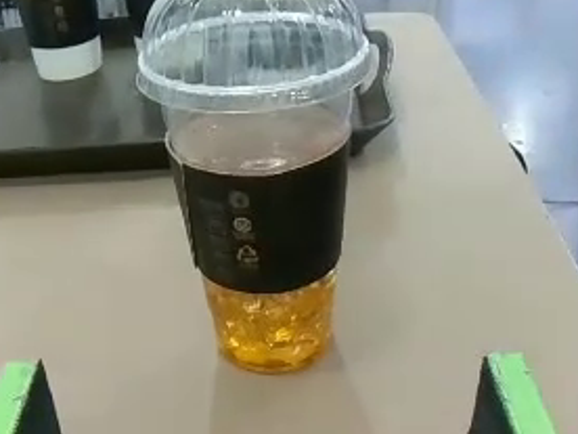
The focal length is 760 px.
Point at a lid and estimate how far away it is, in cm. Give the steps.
Location: (243, 36)
Endpoints: (140, 44), (364, 29)
Size in pixels = sqrt((364 - 140)^2 + (44 - 29)^2) = 225 px
Actual size ≈ 8.4 cm
Depth = focal length * actual size / size in pixels = 760 * 8.4 / 225 = 28.4 cm
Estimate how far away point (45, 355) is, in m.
0.361
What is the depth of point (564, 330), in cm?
34.8
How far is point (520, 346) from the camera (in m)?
0.344
